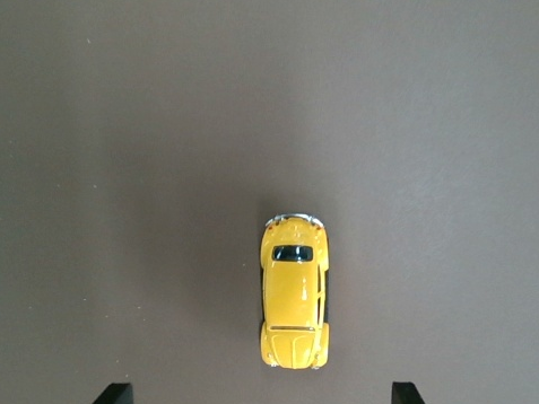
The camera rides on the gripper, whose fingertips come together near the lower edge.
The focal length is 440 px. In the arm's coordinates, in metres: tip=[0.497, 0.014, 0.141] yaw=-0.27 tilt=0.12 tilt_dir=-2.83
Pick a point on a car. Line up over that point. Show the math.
Car: at (294, 293)
Spot straight below the gripper: (293, 295)
Gap right in the image: about 0.001 m
Gap up in the image: about 0.000 m
Image right, in the arm's axes = (cos(yaw), sin(yaw)) = (cos(-0.27), sin(-0.27)) = (0.964, -0.267)
Image up, in the arm's axes = (-sin(yaw), cos(yaw)) = (0.267, 0.964)
Move = gap right * image right + gap up * image up = 0.001 * (0.964, -0.267) + 0.000 * (0.267, 0.964) = (0.001, 0.000) m
New position = tip + move = (0.497, 0.014) + (0.001, 0.000) = (0.498, 0.014) m
Length of the move = sqrt(0.001^2 + 0.000^2) = 0.001 m
Already lined up (within 0.02 m)? 0.001 < 0.02, so yes
